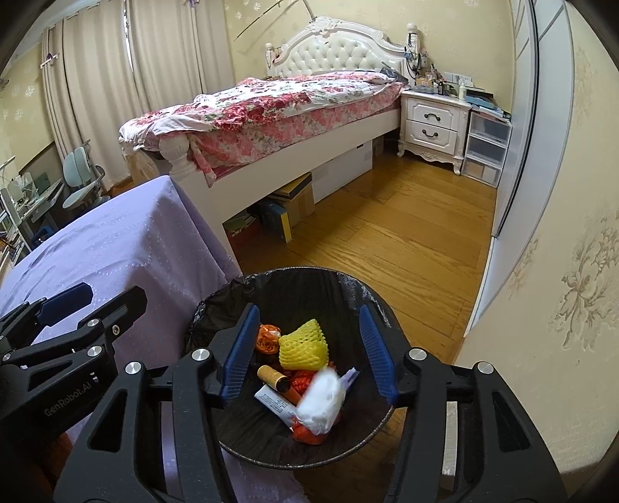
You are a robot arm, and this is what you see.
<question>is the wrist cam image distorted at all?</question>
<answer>Yes, there's clear wide-angle distortion, with straight edges bowing toward the sides.</answer>
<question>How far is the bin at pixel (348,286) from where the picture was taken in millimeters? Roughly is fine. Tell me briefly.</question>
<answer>The distance between the lens and the bin at pixel (348,286) is 317 millimeters.</answer>
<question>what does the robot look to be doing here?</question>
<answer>It seems to be dropping rubbish into a bin, or picking it out, with the gripper right over the opening.</answer>
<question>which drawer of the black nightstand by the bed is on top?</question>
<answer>The nightstand is white, not black.</answer>
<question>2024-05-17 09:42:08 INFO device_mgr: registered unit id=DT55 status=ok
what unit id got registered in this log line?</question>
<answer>The registered unit id is DT55.</answer>
